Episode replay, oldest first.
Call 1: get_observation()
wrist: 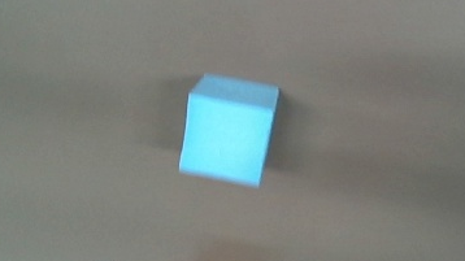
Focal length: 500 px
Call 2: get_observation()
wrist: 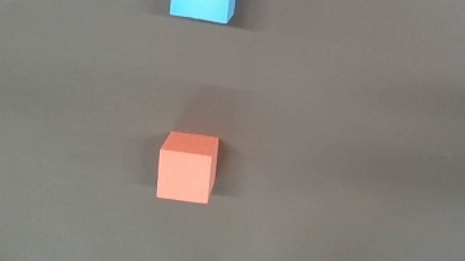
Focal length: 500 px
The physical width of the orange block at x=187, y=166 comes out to 6.7 cm.
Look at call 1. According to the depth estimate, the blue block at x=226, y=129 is 35.9 cm from the camera.
